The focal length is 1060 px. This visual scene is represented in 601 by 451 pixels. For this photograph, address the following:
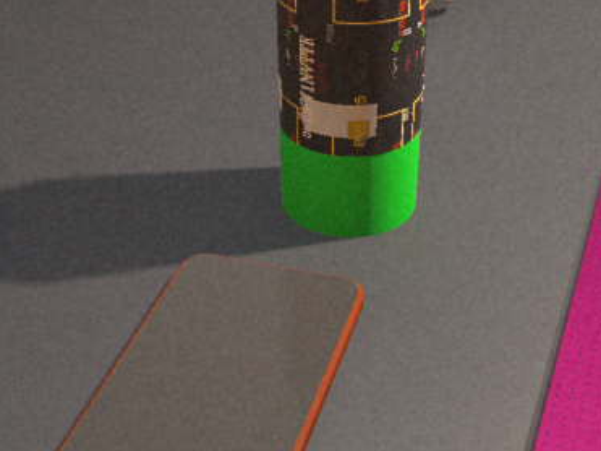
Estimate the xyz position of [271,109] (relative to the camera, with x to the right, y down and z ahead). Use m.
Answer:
(-0.014, -0.059, 0.542)

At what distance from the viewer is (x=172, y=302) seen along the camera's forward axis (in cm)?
40.3

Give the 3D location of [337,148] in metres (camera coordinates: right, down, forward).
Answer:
(0.015, -0.031, 0.426)

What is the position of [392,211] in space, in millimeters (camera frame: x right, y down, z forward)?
(39, -6, 450)

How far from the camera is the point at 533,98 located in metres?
0.55

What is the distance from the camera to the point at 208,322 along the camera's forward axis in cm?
39.3

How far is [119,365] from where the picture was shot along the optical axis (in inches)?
14.75

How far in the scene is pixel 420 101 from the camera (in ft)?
1.43

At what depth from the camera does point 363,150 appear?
42.6 cm

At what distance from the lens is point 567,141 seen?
0.52 metres

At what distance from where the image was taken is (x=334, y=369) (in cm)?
37.4

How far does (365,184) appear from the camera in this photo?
0.43m
